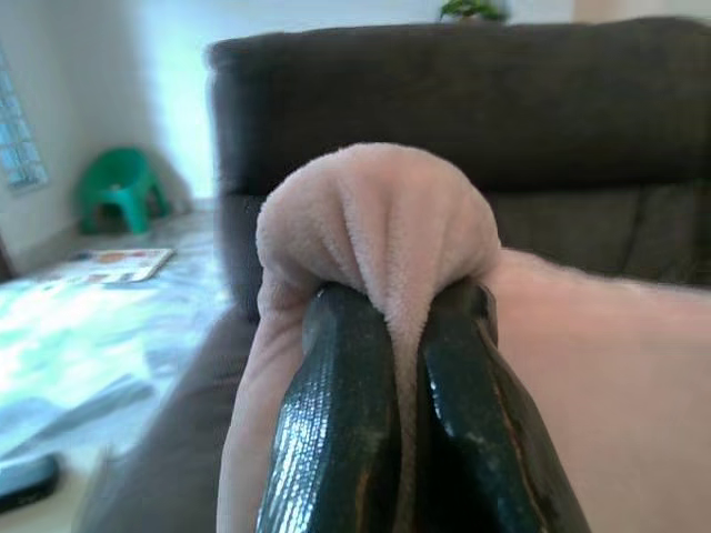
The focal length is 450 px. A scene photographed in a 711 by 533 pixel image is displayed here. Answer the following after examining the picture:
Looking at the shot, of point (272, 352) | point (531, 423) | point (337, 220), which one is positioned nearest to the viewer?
point (531, 423)

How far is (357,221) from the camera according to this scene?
7.8 cm

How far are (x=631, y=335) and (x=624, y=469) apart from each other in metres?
0.034

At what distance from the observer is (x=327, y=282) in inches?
3.41

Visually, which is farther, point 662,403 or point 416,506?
point 662,403

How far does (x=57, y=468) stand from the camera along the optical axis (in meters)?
0.677

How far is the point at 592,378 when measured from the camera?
100 mm

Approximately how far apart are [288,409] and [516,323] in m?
0.064

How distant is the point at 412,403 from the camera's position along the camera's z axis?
65 millimetres

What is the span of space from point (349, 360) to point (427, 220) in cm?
3.2

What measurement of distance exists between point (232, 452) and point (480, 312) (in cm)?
6.5

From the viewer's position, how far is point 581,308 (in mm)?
112

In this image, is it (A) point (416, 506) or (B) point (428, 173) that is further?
(B) point (428, 173)

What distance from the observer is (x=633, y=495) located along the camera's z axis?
8.6 cm

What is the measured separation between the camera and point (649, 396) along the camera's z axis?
0.100 meters

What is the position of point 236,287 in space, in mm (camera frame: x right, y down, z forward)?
(-173, 34, 639)

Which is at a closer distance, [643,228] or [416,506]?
[416,506]

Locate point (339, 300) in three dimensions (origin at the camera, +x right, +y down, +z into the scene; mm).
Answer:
(-3, 6, 75)

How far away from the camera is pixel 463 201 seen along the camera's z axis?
0.090 m

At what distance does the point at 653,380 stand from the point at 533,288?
0.109ft

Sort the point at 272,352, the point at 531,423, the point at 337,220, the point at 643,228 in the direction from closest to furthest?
1. the point at 531,423
2. the point at 337,220
3. the point at 272,352
4. the point at 643,228

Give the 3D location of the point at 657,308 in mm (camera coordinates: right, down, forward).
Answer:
(80, 12, 119)
